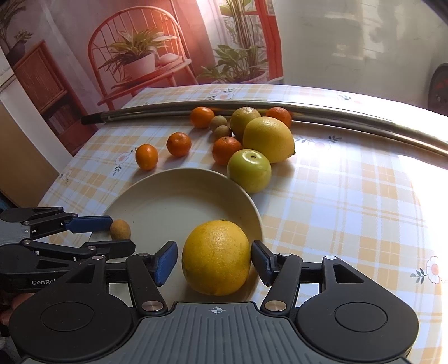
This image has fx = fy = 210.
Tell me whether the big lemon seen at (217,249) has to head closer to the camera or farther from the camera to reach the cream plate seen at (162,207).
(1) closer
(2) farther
(2)

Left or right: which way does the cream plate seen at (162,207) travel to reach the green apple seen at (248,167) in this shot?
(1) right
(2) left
(1)

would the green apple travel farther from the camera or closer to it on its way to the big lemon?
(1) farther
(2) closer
(2)

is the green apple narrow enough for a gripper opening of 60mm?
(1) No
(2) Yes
(2)

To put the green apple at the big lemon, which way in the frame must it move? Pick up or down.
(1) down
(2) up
(1)

